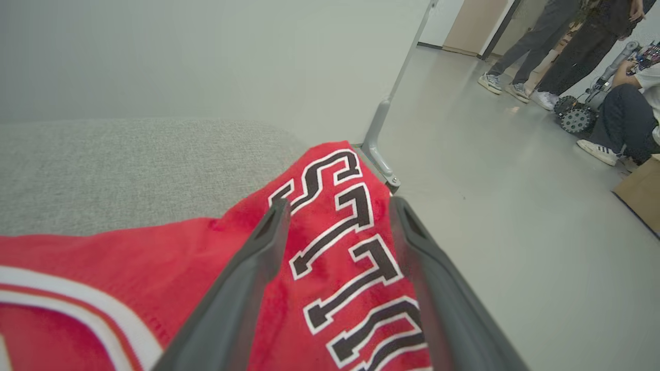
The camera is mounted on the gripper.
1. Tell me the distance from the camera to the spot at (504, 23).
Approx. 303.1 cm.
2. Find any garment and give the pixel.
(155, 257)
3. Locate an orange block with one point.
Not in view.
